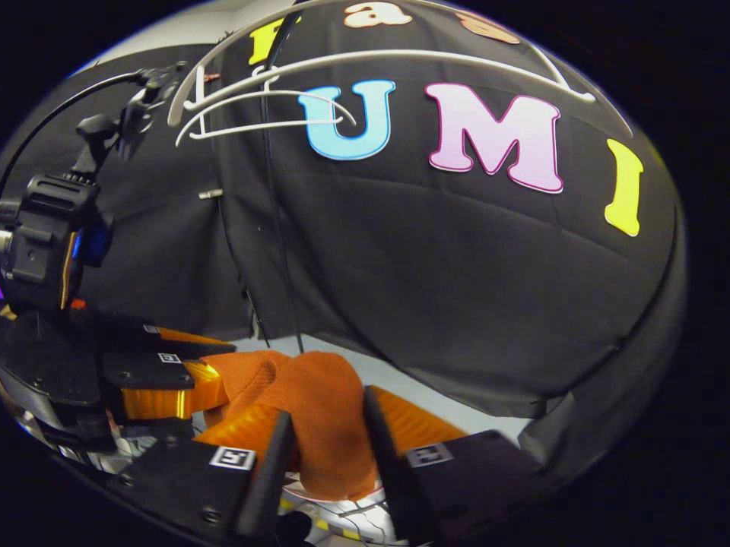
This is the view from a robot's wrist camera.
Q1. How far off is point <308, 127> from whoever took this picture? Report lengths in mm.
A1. 603

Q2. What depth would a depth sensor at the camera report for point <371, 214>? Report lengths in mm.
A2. 677

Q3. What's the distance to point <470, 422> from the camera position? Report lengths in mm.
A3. 686

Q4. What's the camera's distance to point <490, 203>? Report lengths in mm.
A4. 506

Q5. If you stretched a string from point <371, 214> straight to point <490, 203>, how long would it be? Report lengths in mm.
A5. 334

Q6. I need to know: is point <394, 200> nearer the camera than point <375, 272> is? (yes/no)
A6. yes

